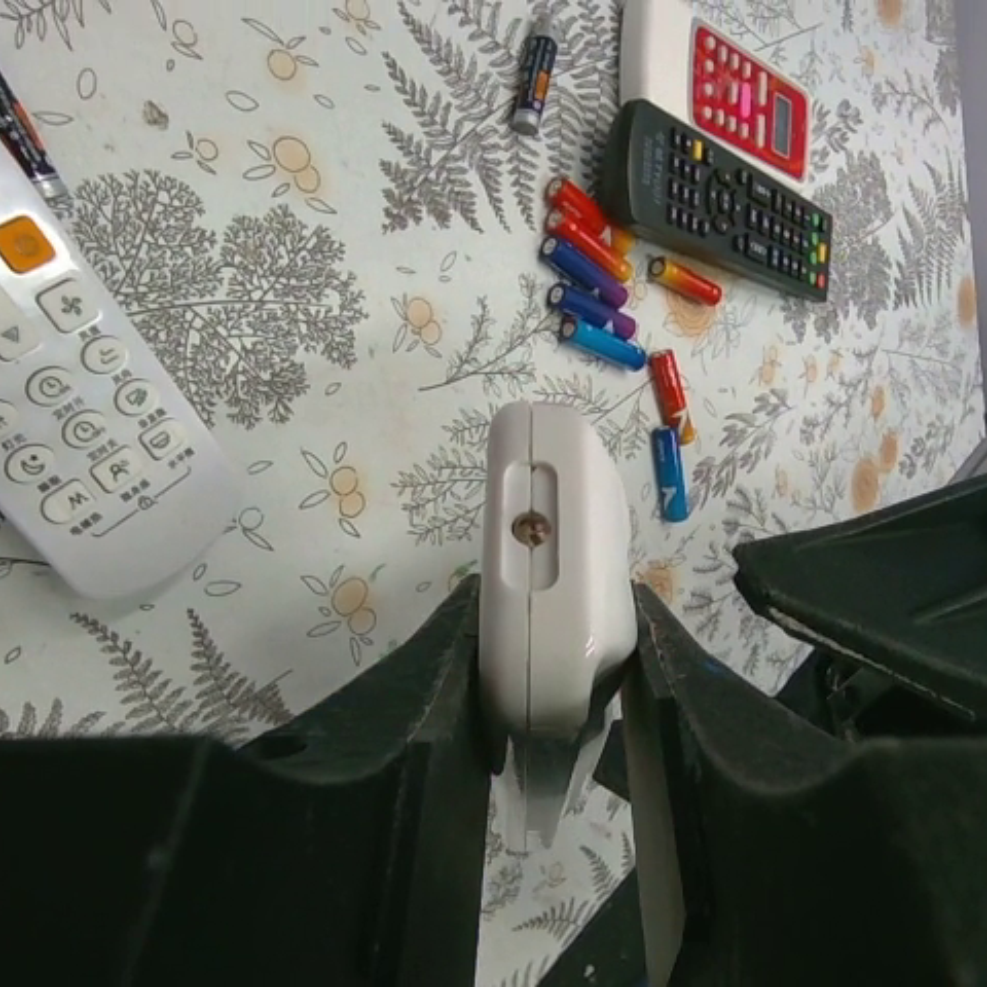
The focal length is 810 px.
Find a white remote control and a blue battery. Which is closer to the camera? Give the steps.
White remote control: at (54, 406), depth ≈ 17.3 cm
Blue battery: at (671, 473), depth ≈ 35.6 cm
Comparison: 17.3 < 35.6
Closer: white remote control
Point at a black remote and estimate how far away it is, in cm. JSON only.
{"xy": [675, 186], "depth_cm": 31.3}
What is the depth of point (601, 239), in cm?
31.0
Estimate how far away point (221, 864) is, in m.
0.040
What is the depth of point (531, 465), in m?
0.109
